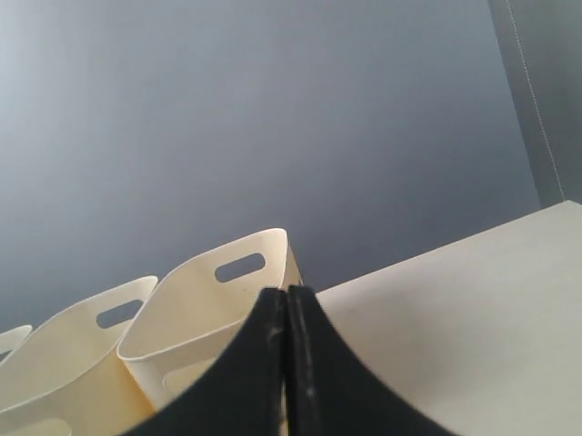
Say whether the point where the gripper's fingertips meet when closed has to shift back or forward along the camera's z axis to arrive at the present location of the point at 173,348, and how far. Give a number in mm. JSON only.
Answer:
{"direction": "forward", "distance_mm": 276}

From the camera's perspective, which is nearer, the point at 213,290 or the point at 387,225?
the point at 213,290

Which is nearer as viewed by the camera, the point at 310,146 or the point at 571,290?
the point at 571,290

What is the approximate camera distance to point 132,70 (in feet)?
3.104

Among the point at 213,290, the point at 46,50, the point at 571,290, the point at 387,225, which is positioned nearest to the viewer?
the point at 571,290

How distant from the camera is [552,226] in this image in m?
0.623

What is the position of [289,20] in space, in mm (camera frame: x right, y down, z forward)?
(0, -375, 946)

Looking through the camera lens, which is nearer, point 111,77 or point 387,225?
point 111,77

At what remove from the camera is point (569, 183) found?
39.88 inches

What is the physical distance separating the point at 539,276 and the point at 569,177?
0.595 metres

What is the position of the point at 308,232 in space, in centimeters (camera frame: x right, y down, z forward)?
(4.5, 8.1, 105.8)

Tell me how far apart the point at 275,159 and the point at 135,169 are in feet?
1.024

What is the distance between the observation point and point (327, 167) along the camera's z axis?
3.369 ft

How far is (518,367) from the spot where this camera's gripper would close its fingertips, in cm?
38.0

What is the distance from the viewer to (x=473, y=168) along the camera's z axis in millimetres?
1060

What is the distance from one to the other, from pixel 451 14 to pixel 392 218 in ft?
1.525

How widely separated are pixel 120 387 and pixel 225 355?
421 mm

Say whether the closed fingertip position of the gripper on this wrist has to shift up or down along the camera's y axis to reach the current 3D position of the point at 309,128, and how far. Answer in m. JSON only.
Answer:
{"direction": "up", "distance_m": 0.190}

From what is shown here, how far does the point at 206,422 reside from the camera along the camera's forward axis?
0.200ft

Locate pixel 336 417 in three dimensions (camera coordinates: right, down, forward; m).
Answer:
(0.006, 0.031, 0.063)

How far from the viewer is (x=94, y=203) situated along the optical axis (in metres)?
1.006

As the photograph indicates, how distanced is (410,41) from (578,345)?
742 mm

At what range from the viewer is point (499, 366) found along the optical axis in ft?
1.388

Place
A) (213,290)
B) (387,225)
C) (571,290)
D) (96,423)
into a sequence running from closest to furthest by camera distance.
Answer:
1. (96,423)
2. (571,290)
3. (213,290)
4. (387,225)

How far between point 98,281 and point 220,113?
1.588 ft

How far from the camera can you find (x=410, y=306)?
574mm

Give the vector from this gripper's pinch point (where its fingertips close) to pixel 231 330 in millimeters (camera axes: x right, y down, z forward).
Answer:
(-50, 82, 269)
